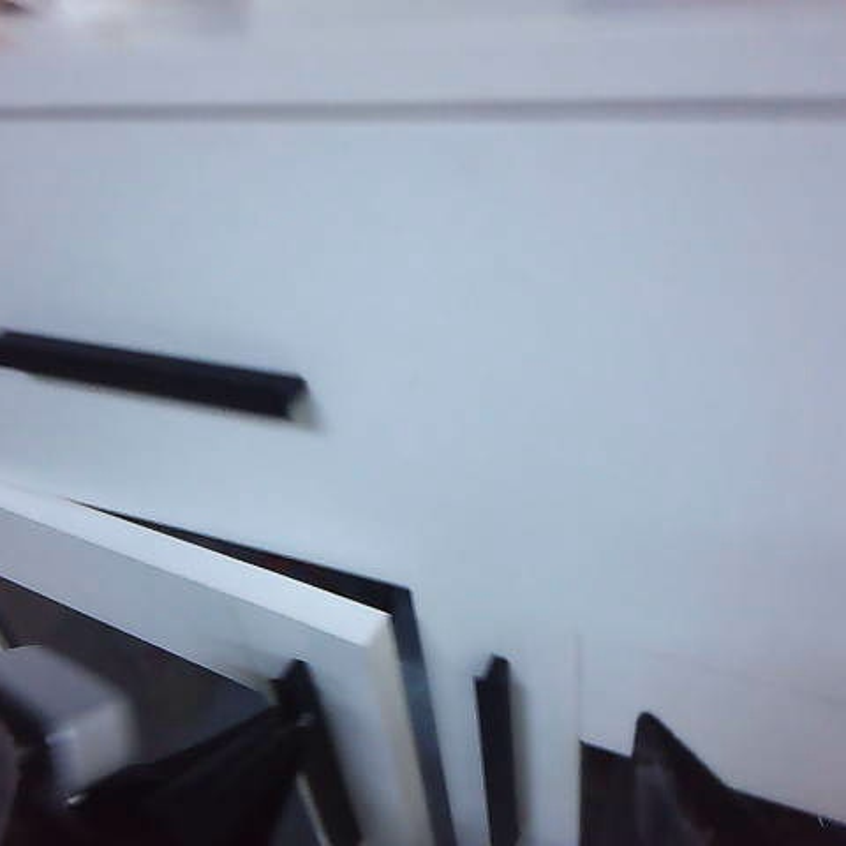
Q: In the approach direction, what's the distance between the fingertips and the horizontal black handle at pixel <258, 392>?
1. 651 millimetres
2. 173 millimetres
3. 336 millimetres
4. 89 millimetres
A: 2
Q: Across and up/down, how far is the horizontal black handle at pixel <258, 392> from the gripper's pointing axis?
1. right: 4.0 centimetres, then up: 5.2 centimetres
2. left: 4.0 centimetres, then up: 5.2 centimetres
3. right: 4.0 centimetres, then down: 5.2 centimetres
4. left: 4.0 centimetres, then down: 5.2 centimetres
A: 4
